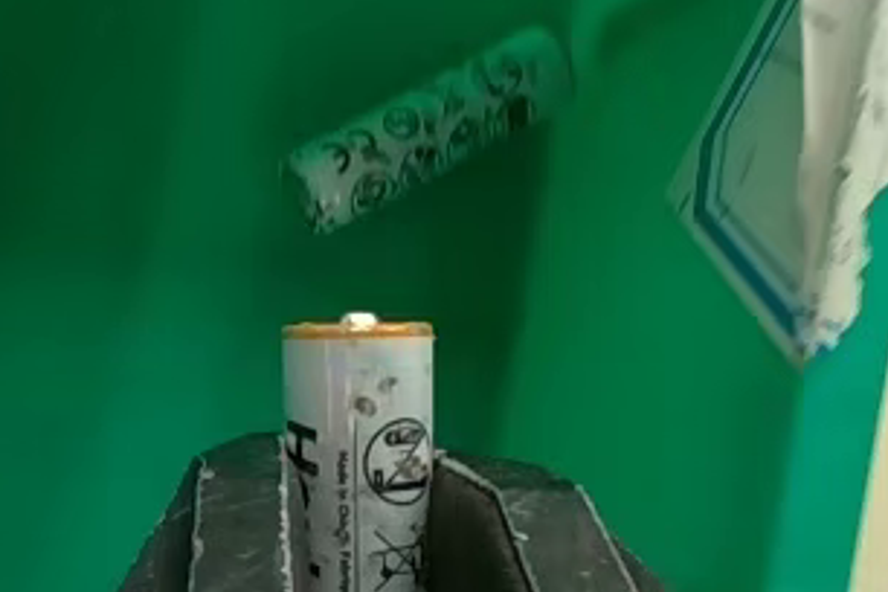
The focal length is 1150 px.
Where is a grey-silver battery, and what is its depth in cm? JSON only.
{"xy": [413, 137], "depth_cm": 19.6}
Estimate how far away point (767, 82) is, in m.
0.150
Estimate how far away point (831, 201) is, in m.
0.135
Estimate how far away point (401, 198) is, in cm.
20.5
